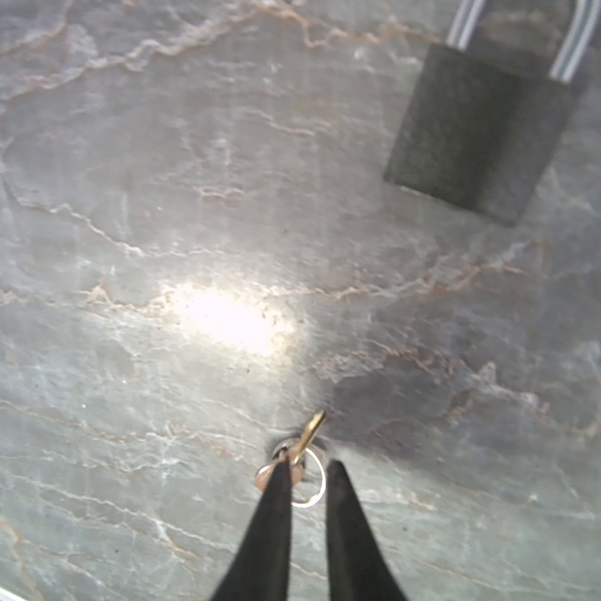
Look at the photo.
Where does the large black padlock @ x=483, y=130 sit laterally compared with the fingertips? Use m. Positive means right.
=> +0.038
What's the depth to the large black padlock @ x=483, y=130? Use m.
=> 0.072
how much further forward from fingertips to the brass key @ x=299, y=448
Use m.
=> 0.017
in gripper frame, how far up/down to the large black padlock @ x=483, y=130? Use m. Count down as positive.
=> -0.083
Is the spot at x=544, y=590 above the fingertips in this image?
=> no
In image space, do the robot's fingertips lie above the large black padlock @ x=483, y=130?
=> no
